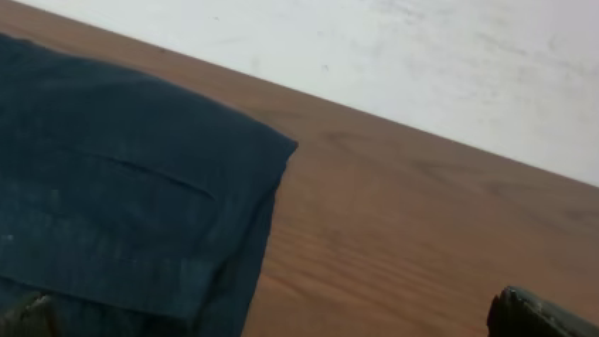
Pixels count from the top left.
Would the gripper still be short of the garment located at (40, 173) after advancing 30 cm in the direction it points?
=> Nope
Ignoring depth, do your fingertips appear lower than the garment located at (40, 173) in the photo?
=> Yep
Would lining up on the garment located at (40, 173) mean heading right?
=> Nope
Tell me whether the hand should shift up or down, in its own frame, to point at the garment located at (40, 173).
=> Down
